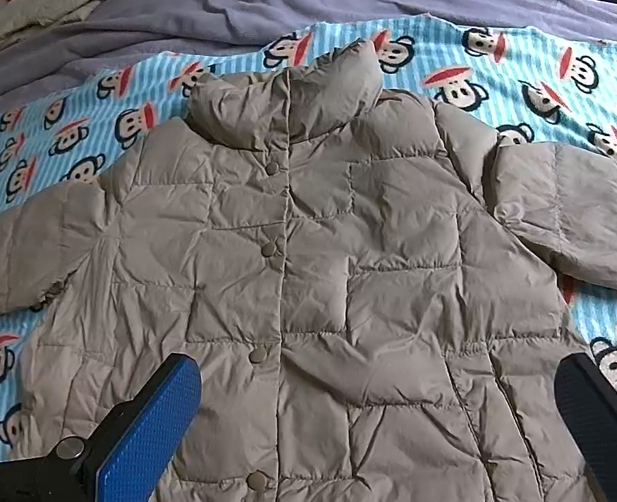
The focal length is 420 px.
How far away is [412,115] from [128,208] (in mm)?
332

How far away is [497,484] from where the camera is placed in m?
0.25

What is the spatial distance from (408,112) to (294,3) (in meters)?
0.37

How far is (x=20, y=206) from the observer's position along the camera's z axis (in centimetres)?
50.0

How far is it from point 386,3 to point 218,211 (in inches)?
18.06

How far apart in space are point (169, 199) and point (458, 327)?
0.33 metres

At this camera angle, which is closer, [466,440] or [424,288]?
[466,440]

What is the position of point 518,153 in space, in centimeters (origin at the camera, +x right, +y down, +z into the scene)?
(21.1, -10.0, 38.2)

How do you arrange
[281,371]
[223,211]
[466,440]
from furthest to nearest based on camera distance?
1. [223,211]
2. [281,371]
3. [466,440]

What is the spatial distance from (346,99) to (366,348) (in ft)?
0.86

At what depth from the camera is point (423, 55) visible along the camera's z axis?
0.52m

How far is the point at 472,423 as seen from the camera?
283mm

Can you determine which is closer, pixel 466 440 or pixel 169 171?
pixel 466 440

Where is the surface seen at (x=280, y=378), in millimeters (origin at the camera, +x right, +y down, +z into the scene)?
(-24, 102, 331)

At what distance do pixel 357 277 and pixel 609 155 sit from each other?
1.155 ft

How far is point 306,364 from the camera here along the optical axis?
330mm

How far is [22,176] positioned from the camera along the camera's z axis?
55.9cm

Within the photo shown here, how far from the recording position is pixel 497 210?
0.36 meters

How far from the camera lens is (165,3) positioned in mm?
710

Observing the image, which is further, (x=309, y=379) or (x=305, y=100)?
(x=305, y=100)

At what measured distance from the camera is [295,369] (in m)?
0.33

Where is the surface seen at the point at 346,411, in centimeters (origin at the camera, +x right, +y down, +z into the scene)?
(2.6, 12.3, 30.7)

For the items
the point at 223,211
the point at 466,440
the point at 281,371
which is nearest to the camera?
the point at 466,440
